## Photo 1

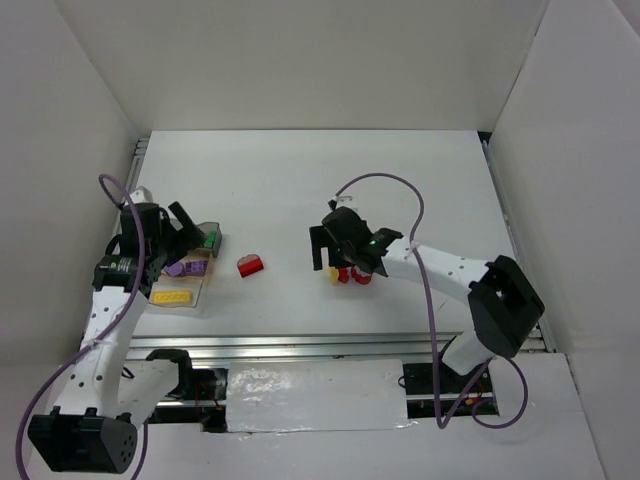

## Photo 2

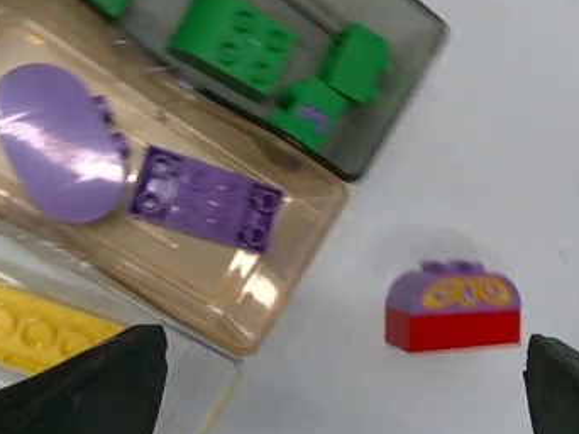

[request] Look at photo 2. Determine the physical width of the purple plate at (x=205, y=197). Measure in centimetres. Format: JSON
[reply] {"estimate_cm": 3.2}
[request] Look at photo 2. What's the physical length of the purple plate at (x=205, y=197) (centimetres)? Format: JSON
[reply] {"estimate_cm": 6.2}
